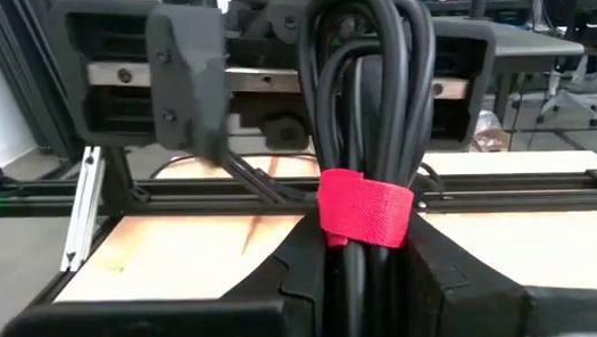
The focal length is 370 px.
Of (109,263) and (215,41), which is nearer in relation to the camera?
(215,41)

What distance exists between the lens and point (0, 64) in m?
2.230

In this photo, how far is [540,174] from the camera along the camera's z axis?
1.755ft

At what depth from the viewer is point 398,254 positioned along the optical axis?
3.15 inches

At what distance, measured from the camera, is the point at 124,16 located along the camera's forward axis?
148 millimetres

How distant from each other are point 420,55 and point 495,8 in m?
3.791

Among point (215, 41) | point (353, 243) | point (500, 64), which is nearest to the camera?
point (353, 243)

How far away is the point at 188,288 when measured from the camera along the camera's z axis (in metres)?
0.401

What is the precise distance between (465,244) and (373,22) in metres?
0.408

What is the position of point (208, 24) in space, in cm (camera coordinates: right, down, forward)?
(-3.3, -5.4, 13.7)

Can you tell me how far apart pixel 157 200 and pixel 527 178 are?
543 mm

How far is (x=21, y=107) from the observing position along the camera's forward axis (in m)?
2.302

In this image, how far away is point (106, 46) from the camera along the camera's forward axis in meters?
0.159

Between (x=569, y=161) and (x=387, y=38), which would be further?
(x=569, y=161)

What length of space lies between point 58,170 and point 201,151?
9.054 ft

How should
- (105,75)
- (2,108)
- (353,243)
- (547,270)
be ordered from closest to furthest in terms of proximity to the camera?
(353,243) → (105,75) → (547,270) → (2,108)

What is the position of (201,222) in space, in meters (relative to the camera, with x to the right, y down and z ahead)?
(-0.129, 0.072, 0.503)

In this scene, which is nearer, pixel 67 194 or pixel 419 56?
pixel 419 56

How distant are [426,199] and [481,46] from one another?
1.221ft

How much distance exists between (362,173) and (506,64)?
0.855 meters

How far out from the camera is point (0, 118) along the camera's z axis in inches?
92.75

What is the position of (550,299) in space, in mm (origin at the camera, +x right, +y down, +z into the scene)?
(24, 13, 34)

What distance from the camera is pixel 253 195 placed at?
1.749ft
